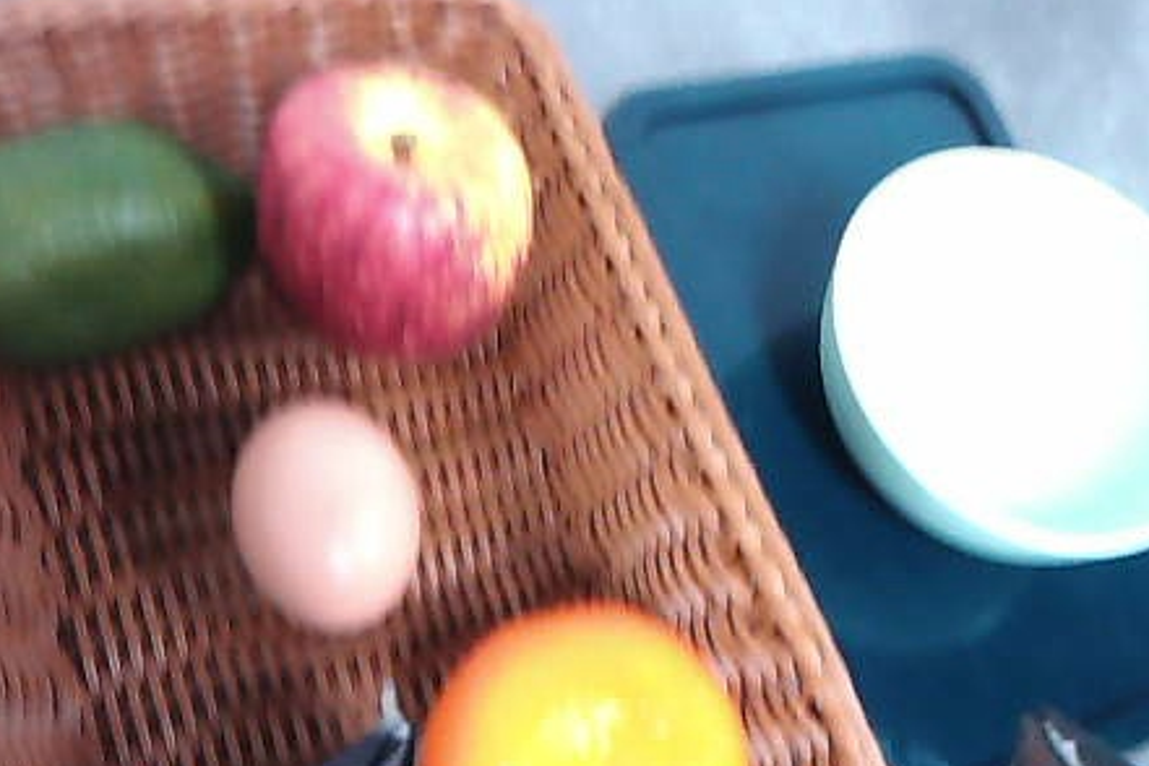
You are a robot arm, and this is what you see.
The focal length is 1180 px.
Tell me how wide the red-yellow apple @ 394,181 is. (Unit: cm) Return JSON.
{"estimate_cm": 7}
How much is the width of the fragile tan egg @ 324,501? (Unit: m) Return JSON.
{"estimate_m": 0.04}
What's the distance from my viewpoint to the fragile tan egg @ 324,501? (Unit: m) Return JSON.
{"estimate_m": 0.28}
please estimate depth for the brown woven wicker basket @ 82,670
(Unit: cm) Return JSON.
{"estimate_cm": 29}
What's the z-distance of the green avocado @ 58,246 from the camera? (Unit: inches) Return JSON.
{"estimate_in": 11}
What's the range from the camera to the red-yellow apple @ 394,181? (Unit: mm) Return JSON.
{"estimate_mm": 288}
